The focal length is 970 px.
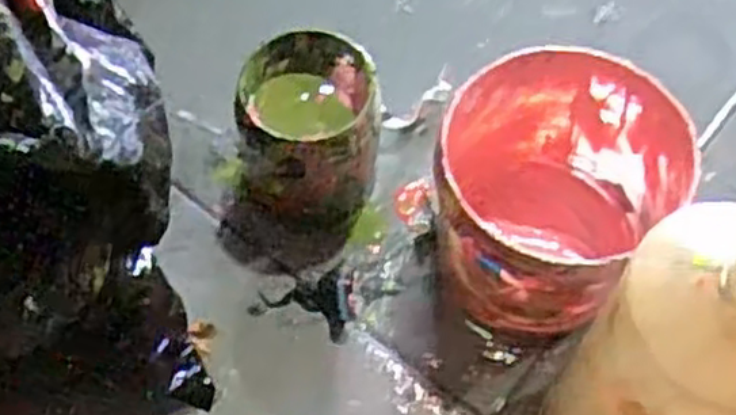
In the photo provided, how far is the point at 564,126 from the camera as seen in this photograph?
57.1cm

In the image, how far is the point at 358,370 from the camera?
572 millimetres

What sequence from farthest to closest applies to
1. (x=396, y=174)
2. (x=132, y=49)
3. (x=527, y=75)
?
(x=396, y=174) > (x=527, y=75) > (x=132, y=49)

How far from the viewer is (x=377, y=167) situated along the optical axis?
61.8cm

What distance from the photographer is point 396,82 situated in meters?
0.660

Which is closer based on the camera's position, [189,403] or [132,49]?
[132,49]

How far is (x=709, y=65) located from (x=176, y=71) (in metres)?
0.367

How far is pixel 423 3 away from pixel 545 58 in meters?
0.184

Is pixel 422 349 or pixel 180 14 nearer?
pixel 422 349

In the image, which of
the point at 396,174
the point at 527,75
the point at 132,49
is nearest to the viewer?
the point at 132,49

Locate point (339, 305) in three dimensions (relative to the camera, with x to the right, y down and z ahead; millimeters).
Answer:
(-17, 59, 581)

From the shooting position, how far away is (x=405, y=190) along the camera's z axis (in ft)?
1.996

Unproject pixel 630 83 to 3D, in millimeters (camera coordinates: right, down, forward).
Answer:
(138, -65, 521)

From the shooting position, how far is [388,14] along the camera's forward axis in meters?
0.683

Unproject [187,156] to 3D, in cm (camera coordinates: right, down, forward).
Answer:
(-11.7, -3.3, 62.1)

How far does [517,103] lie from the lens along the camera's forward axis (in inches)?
22.13

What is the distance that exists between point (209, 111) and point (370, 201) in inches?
5.05

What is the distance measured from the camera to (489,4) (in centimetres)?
67.8

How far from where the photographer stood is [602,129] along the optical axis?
1.837 feet

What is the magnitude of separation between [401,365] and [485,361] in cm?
4.9

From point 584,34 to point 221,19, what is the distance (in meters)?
0.252

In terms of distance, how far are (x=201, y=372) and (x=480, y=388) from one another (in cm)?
16.3

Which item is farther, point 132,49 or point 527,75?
point 527,75
